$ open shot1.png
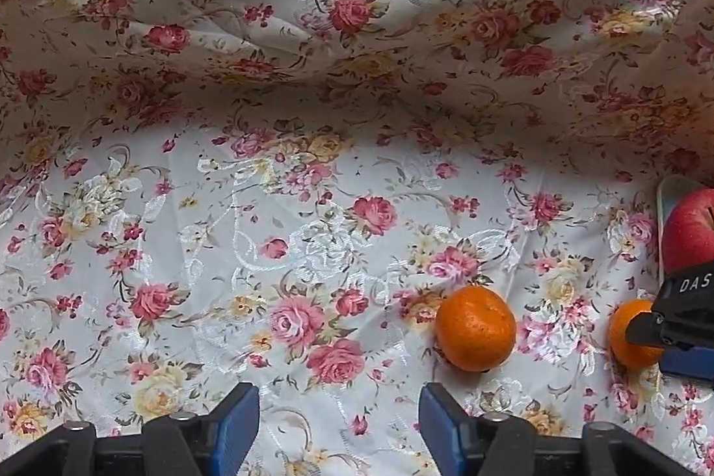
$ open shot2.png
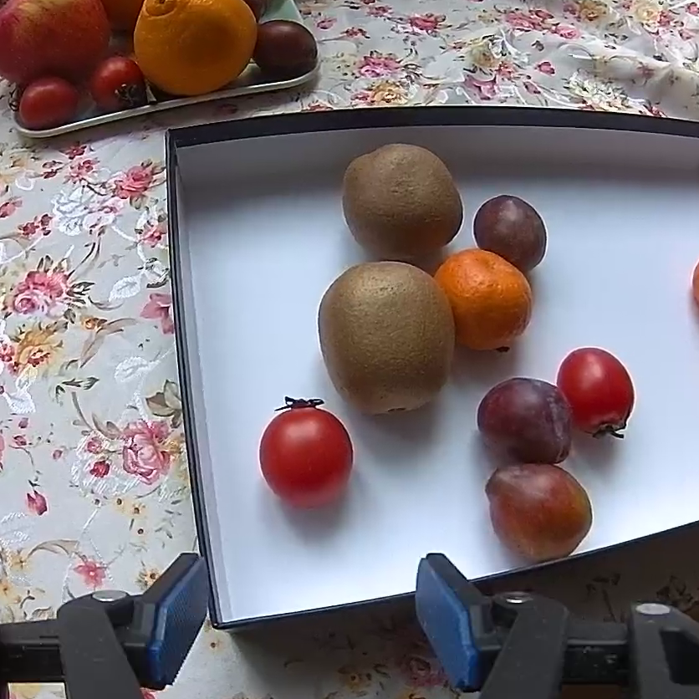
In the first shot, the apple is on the right.
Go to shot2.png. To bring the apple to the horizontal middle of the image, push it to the right.
